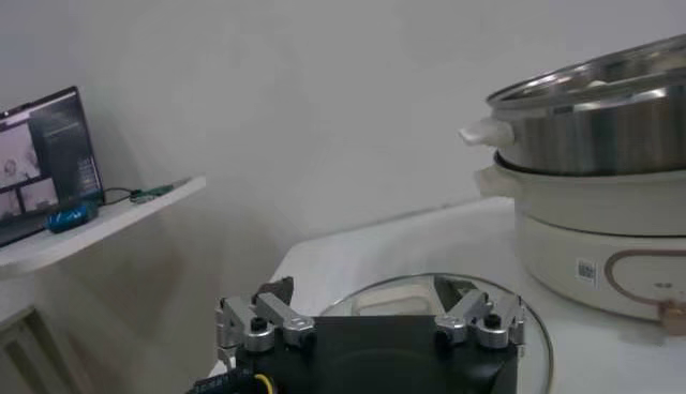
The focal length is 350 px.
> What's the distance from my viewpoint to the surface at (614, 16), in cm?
It's roughly 59 cm from the lens.
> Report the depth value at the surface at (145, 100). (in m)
The surface at (145, 100) sits about 0.77 m away.
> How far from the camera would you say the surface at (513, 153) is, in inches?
About 14 in from the camera.
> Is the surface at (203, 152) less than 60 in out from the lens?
Yes
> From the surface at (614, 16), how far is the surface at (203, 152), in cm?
Roughly 82 cm in a straight line.
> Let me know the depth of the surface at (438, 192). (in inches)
Roughly 29 in.
